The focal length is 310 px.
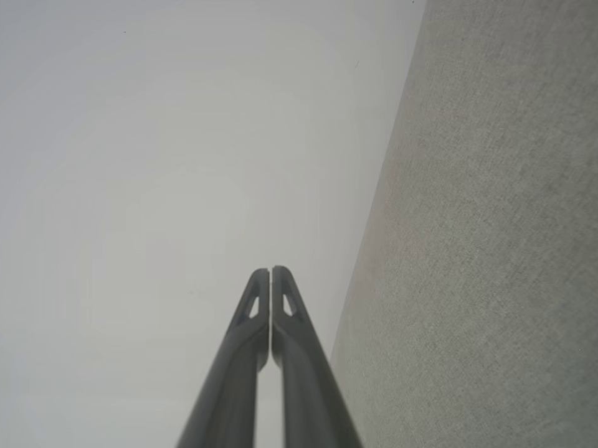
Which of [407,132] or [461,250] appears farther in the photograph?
[407,132]

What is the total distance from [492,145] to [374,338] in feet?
0.866

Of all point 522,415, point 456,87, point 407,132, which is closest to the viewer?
point 522,415

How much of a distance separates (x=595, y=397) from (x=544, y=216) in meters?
0.078

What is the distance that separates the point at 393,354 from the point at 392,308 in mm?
46

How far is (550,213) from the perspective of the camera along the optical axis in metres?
0.152

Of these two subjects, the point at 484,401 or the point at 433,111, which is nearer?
the point at 484,401

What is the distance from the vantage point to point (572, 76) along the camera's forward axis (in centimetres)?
14.2

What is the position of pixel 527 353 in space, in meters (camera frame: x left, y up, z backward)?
(-0.114, -0.065, -0.162)

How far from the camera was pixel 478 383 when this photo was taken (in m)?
0.196

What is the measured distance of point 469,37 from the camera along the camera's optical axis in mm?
220

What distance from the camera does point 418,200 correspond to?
0.920ft

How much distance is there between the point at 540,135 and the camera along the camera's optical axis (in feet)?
0.518

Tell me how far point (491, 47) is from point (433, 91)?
72 millimetres

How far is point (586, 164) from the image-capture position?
0.136 m

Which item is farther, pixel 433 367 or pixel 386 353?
pixel 386 353

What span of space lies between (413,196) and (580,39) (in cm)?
16.5

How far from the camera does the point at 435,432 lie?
242 mm

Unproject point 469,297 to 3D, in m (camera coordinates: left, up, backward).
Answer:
(-0.108, -0.047, -0.205)

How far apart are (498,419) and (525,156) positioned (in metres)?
0.146

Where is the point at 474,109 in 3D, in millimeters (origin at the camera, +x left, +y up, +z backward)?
(-114, 74, -209)

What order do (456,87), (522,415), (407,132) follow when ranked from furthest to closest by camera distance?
(407,132)
(456,87)
(522,415)

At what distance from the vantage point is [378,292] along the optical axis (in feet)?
1.218
